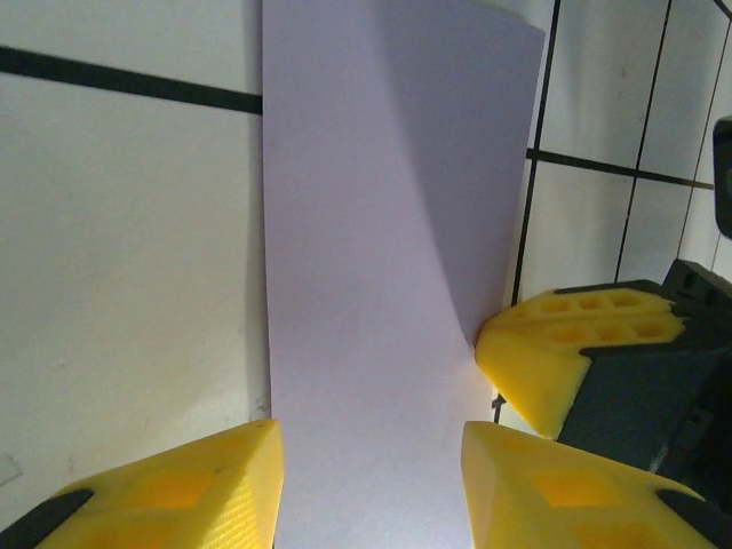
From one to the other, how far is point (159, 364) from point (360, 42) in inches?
3.42

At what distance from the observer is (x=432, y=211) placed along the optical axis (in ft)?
0.451

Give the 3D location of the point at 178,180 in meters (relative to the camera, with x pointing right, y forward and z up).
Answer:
(-0.036, 0.089, 0.019)

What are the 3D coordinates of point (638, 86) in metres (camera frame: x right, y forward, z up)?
(0.130, 0.212, 0.090)

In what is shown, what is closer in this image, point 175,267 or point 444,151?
point 175,267

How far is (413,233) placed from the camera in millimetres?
134

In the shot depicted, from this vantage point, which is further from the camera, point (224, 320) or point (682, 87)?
point (682, 87)

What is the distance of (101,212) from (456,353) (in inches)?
4.75

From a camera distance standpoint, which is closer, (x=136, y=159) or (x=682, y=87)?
(x=136, y=159)

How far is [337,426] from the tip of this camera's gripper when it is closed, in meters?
0.039

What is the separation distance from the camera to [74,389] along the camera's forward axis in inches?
3.33

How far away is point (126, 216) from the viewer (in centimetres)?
8.4

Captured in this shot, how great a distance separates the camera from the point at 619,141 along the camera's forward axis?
21.1 centimetres

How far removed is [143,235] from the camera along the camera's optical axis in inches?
3.41

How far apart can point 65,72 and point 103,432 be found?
6.7 centimetres

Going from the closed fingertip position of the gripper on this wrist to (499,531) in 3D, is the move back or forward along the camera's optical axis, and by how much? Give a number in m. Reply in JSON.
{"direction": "back", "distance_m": 0.022}

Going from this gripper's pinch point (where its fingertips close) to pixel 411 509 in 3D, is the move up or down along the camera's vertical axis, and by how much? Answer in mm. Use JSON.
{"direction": "down", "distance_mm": 50}

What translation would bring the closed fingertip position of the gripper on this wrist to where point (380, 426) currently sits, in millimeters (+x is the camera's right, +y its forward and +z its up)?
(4, 49, -13)

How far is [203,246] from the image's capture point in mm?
95

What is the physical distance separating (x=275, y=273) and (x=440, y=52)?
78 mm

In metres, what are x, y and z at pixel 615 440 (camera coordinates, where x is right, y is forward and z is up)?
(0.080, 0.142, -0.052)

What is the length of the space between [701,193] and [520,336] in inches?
9.99

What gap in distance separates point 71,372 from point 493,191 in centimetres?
13.1

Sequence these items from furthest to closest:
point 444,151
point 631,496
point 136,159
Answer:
point 444,151, point 136,159, point 631,496

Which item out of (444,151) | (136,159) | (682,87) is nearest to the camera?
(136,159)

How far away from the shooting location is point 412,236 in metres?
0.134

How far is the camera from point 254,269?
0.339 ft
